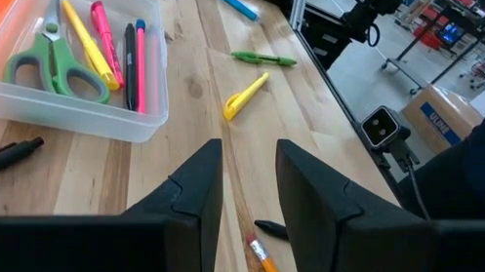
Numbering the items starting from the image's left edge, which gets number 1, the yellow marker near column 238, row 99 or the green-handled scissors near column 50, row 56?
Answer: the green-handled scissors
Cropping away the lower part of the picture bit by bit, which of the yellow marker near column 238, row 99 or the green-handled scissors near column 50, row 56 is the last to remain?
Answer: the green-handled scissors
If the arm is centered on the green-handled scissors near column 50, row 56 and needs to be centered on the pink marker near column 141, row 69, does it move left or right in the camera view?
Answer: right
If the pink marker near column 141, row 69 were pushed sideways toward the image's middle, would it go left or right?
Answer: right
